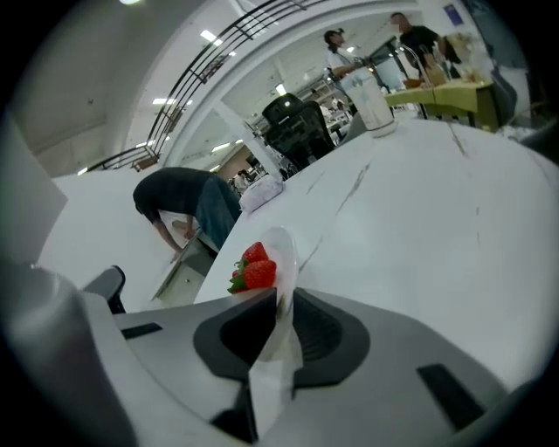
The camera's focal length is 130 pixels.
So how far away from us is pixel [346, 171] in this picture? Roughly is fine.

Approx. 26cm

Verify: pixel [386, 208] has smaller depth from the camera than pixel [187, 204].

Yes

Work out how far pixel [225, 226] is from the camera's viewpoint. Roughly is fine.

Approx. 92cm

